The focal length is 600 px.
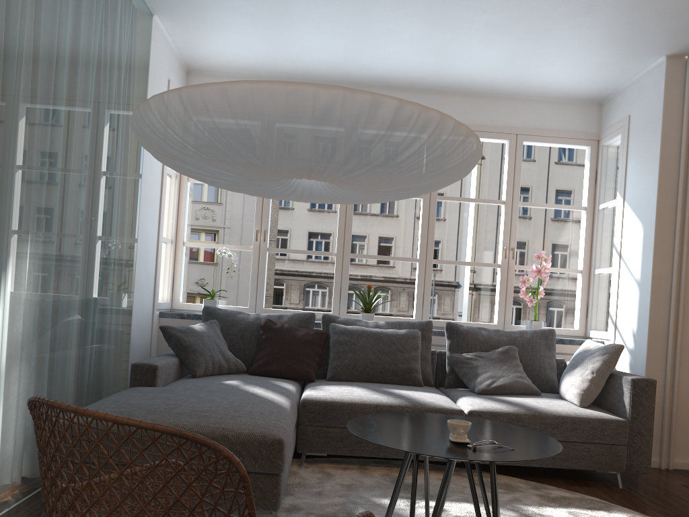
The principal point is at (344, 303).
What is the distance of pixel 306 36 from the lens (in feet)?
13.5

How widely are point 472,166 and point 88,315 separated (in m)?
2.15

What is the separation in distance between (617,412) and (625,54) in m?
2.42

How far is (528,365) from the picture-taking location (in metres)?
4.22

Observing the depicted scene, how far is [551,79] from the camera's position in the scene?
15.0ft

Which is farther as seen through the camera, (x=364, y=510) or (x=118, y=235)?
(x=118, y=235)

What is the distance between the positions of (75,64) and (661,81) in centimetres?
369

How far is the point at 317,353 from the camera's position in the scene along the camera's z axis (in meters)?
4.10

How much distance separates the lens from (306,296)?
61121 mm

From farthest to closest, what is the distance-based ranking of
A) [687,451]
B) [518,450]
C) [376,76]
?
[376,76]
[687,451]
[518,450]

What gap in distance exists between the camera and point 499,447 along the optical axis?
218cm

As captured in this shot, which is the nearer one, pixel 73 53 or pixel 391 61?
pixel 73 53

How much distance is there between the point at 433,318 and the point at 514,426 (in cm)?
5547

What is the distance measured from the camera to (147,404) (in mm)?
2741

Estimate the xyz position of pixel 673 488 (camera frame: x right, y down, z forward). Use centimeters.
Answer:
(196, 110, 354)

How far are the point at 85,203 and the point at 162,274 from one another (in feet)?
97.6

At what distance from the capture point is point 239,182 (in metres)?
2.53

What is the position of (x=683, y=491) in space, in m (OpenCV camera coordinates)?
(1.99, 1.10, 3.48)

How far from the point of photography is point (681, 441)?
13.2 ft

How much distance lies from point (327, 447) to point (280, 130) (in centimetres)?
200

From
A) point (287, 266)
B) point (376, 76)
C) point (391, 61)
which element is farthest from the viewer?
point (287, 266)

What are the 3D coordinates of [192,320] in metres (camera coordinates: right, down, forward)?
(-1.17, 0.13, 4.57)

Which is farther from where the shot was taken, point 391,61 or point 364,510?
point 391,61
